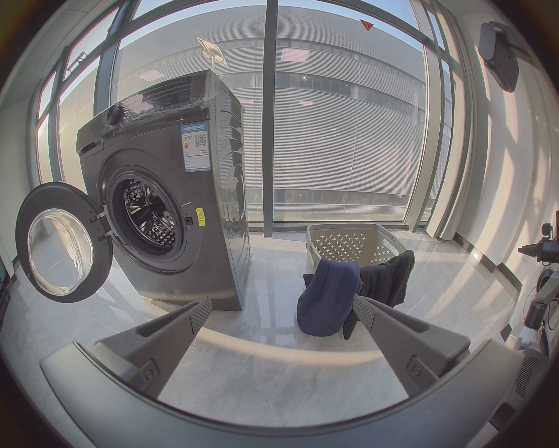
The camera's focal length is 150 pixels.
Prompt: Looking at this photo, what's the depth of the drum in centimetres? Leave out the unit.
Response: 57.5

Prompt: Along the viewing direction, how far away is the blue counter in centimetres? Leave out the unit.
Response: not in the image

